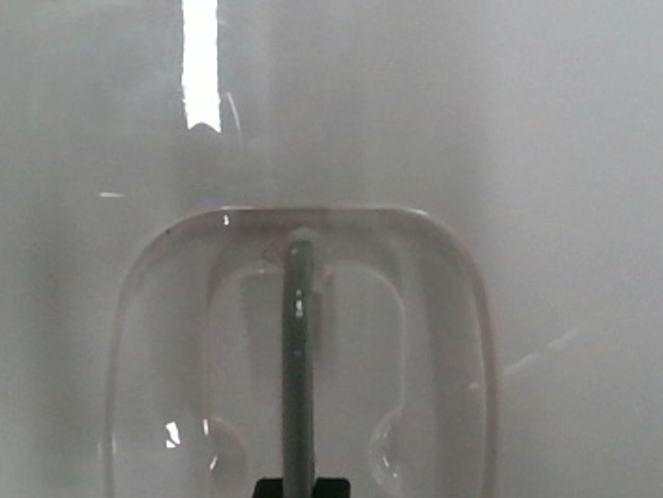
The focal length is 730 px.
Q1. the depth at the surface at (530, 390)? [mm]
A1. 212 mm

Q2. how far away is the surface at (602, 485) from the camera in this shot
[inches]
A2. 8.5 in

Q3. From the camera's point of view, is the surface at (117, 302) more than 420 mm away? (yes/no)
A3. no

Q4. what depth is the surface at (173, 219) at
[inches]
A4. 7.8 in

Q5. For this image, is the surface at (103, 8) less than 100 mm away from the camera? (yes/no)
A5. no

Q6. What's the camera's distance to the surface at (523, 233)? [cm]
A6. 20.8 cm

